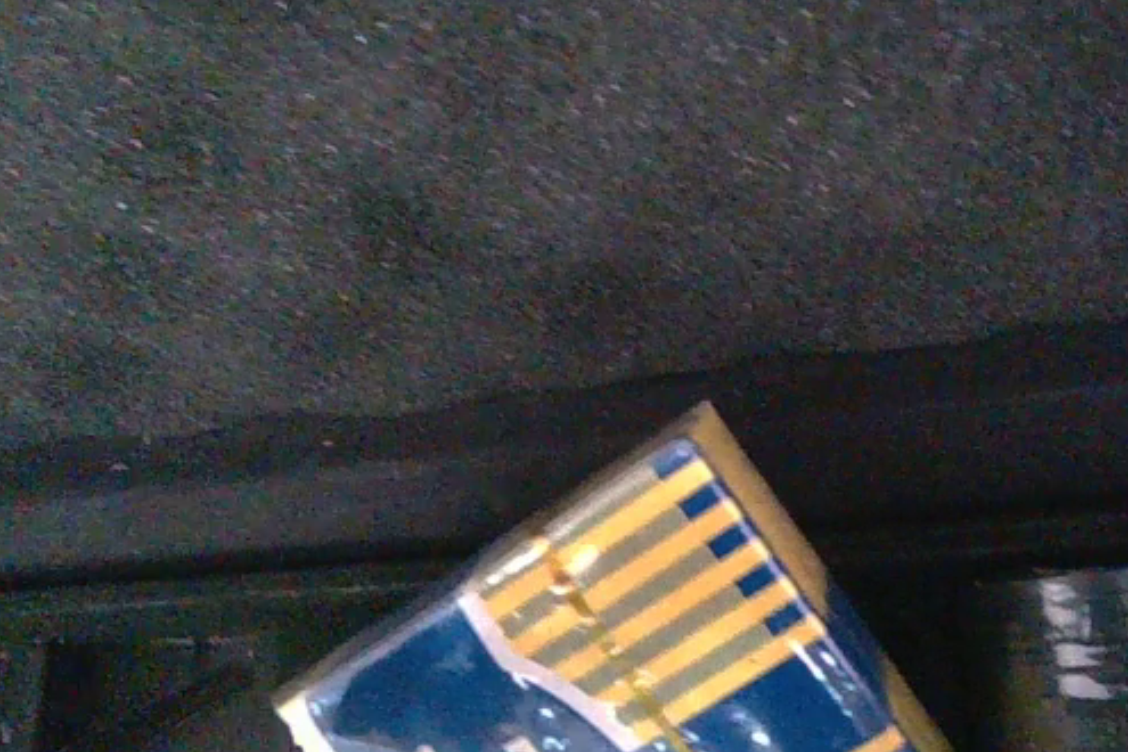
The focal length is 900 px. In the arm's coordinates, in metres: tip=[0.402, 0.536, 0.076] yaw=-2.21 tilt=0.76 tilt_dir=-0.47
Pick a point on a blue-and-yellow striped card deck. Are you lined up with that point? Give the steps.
Blue-and-yellow striped card deck: at (639, 734)
Where the gripper would land if lowered vertically: (708, 713)
Error right in the image ≈ -0.007 m
Error up in the image ≈ -0.002 m
Image right, in the arm's axes = (cos(yaw), sin(yaw)) = (cos(-2.21), sin(-2.21)) = (-0.597, -0.803)
Image up, in the arm's axes = (-sin(yaw), cos(yaw)) = (0.803, -0.597)
Move = error right × image right + error up × image up = -0.007 × (-0.597, -0.803) + (-0.002) × (0.803, -0.597) = (0.003, 0.007) m
Target = tip + move = (0.402, 0.536) + (0.003, 0.007) = (0.405, 0.543) m
Length of the move = √(0.003² + 0.007²) = 0.008 m
Lined up (within 0.02 m)? 0.008 < 0.02, so yes
